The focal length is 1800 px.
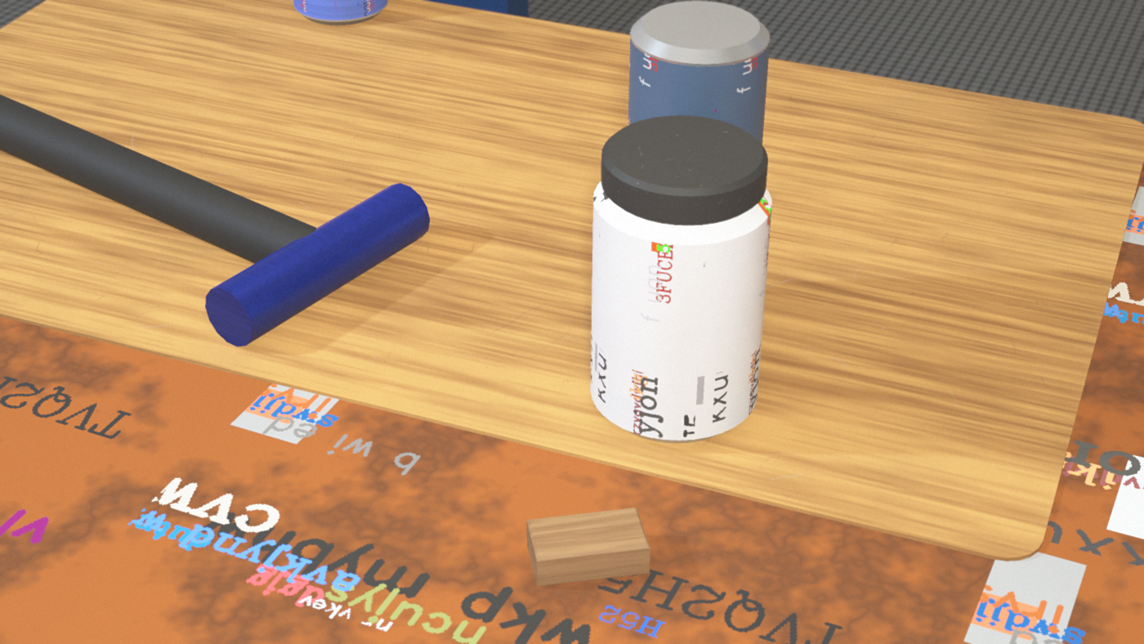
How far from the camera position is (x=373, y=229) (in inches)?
30.46

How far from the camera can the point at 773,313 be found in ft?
2.497

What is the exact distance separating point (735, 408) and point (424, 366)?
5.16 inches

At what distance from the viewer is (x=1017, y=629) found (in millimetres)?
602

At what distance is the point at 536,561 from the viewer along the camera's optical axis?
613mm

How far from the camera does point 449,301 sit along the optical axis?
2.516 feet

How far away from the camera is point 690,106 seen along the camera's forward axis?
26.48 inches

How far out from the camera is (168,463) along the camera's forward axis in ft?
2.213

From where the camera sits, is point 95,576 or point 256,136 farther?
point 256,136

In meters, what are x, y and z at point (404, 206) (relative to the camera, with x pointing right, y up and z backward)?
(-0.073, 0.051, -0.788)

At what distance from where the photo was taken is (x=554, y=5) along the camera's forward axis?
2679 mm

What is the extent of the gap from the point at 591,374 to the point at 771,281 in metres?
0.123

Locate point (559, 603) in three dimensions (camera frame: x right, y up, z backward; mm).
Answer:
(-4, -96, -612)

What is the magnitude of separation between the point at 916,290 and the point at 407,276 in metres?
0.221

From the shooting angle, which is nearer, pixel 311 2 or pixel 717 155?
pixel 717 155

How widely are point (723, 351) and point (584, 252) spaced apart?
0.514ft

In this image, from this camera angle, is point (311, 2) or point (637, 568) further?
point (311, 2)

